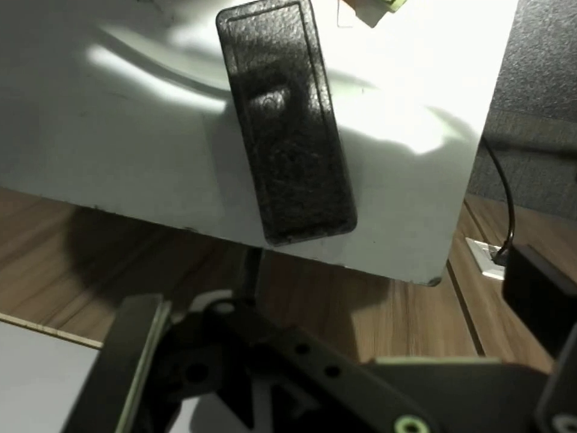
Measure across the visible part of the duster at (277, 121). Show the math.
Physical size ≈ 4.7 cm
Edges: (241, 129), (332, 110)
Size in the image = √((332 - 241)² + (129 - 110)²) = 93 px
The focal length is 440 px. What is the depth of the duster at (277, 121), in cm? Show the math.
Depth = focal length × physical size / size in the image = 440 × 4.7 / 93 = 22.2 cm
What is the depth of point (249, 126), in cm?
22.4
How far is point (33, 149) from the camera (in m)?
0.271
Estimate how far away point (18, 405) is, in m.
0.322
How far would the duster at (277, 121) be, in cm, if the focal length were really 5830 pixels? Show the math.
Depth = focal length × physical size / size in the image = 5830 × 4.7 / 93 = 294.6 cm
